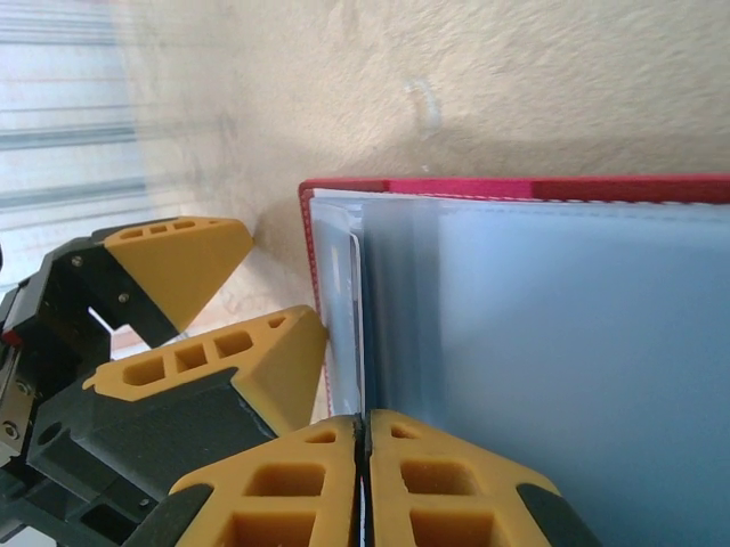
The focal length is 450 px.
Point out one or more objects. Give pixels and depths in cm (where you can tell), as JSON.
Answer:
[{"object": "desk", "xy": [513, 80], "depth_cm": 7.7}, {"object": "card holder", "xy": [513, 188], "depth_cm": 7.9}, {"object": "credit card", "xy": [359, 331]}]

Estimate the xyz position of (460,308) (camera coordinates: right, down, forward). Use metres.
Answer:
(0.020, 0.008, 0.092)

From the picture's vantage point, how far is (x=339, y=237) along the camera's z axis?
0.417 ft

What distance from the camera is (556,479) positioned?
0.266 ft

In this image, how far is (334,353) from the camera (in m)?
0.147

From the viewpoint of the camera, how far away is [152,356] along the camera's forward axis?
0.400 ft

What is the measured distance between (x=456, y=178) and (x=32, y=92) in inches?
25.07

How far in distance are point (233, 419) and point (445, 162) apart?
0.082m

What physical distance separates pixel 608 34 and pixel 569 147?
1.6 cm

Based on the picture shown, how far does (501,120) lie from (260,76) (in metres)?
0.121

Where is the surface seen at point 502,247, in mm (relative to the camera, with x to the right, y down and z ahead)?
(25, -4, 80)

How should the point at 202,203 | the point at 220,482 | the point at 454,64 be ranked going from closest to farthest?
1. the point at 220,482
2. the point at 454,64
3. the point at 202,203

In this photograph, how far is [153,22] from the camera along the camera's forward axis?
31.4 centimetres

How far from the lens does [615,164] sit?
6.6 centimetres

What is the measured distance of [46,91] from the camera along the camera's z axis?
539 mm

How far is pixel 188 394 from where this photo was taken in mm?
107

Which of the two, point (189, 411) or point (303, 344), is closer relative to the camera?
point (189, 411)

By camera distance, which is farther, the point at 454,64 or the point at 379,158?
the point at 379,158
